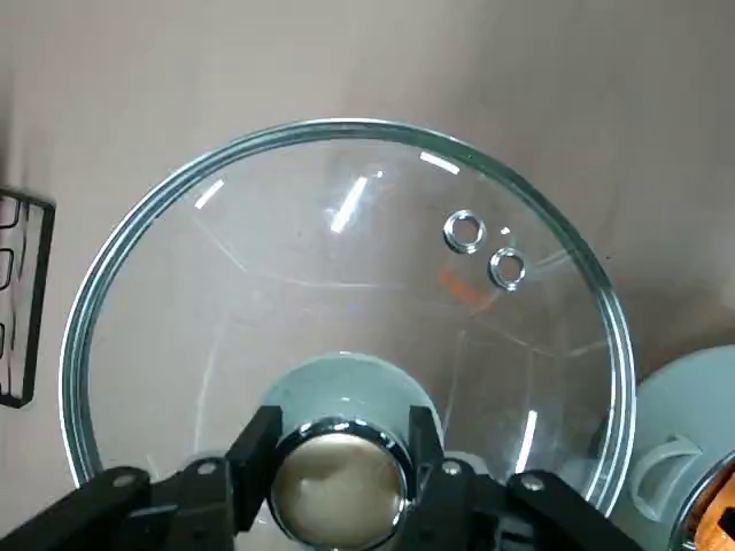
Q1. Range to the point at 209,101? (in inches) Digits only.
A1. 15.9

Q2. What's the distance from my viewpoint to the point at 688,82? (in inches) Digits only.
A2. 15.4

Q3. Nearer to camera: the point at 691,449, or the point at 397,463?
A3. point at 397,463

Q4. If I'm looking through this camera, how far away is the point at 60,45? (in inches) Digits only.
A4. 15.5

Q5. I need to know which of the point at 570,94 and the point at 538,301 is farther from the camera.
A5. point at 570,94

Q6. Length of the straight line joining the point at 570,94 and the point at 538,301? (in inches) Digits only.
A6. 11.6

